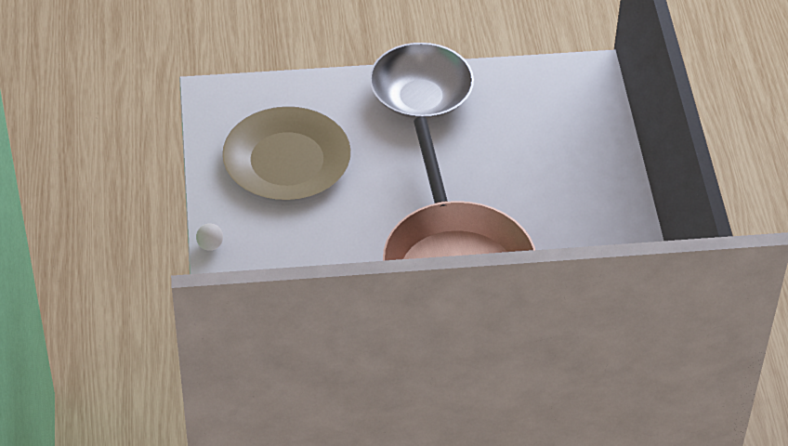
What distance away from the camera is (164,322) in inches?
168.93

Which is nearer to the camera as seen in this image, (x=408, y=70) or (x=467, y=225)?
(x=467, y=225)

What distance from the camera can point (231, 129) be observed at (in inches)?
134.42

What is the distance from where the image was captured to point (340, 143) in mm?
3403

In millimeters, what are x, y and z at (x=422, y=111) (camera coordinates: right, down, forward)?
(48, -188, 3472)

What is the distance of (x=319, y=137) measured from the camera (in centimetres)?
342.2

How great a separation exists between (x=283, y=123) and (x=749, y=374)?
98.5 cm

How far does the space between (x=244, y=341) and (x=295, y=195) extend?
70.1cm

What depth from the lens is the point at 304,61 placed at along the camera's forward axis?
4.811m

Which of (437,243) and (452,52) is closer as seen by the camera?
(437,243)

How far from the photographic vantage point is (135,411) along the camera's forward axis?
414.0 centimetres

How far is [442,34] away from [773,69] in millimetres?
778

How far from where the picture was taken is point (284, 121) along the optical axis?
3441 mm

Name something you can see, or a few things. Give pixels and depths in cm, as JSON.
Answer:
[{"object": "plate", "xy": [286, 152], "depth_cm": 340.3}]

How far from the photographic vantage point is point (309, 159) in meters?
3.394

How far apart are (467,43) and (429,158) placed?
5.169ft

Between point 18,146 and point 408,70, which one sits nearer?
point 408,70

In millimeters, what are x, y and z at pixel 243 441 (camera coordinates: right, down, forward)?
(-205, 298, 2815)
